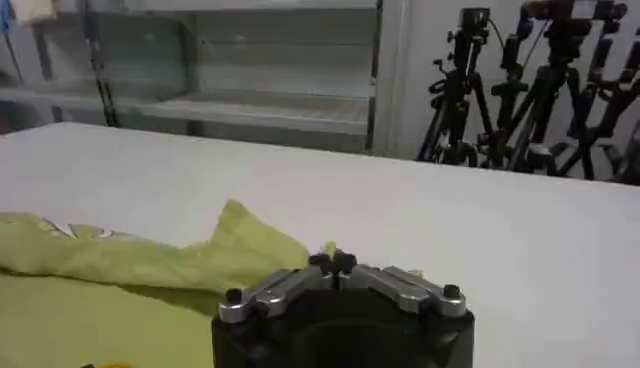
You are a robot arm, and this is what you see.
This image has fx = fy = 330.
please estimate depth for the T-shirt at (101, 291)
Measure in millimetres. About 288 millimetres.
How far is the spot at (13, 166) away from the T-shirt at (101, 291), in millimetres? About 449 millimetres.
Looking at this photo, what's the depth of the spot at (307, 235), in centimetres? About 37.5 centimetres.
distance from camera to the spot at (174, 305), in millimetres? About 277 millimetres.
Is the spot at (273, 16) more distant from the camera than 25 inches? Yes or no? Yes.
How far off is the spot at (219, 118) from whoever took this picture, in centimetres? About 118.8 centimetres.
